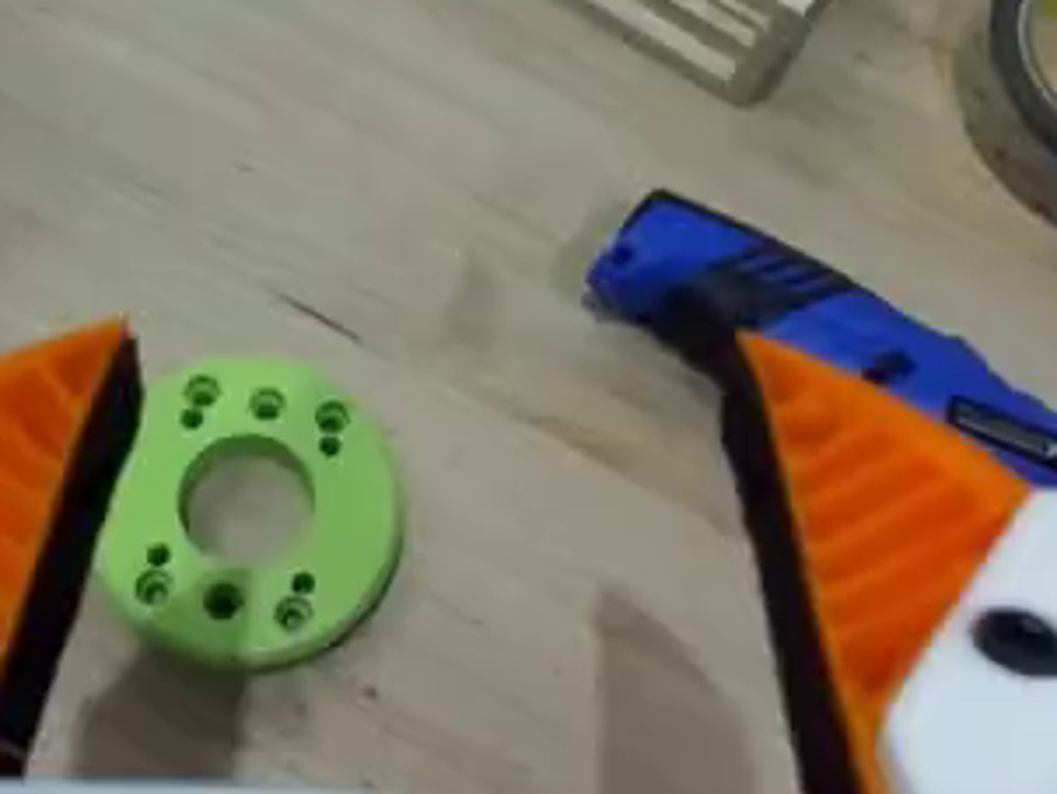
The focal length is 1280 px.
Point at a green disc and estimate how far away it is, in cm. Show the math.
Location: (250, 617)
Edges: (211, 661), (309, 369)
Size in pixels = √((309 − 211)² + (661 − 369)²) = 308 px
Physical size ≈ 8.6 cm
Distance from the camera = focal length × physical size / size in pixels = 1280 × 8.6 / 308 = 35.7 cm
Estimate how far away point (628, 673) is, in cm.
36.7
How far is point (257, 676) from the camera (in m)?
0.35
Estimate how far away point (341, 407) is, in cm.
37.2
